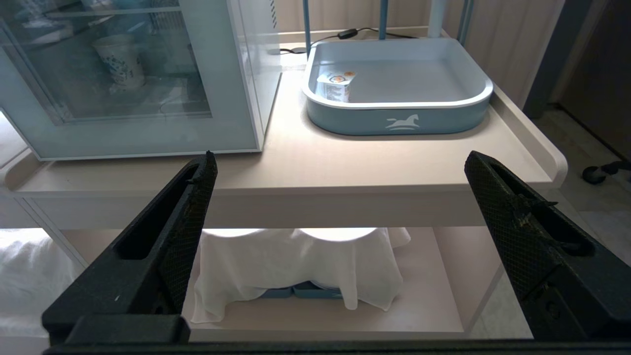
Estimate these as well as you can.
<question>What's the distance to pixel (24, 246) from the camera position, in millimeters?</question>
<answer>Pixel (24, 246) sits about 816 millimeters away.</answer>
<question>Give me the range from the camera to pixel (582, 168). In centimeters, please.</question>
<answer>Maybe 173.9 centimeters.</answer>
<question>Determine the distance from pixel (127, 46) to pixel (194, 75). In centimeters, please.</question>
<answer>Straight line: 8.9 centimeters.</answer>
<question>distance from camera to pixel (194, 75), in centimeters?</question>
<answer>Roughly 44.2 centimeters.</answer>
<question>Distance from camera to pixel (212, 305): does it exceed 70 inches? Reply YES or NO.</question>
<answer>NO</answer>
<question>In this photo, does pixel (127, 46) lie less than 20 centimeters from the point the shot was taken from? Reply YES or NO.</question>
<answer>NO</answer>
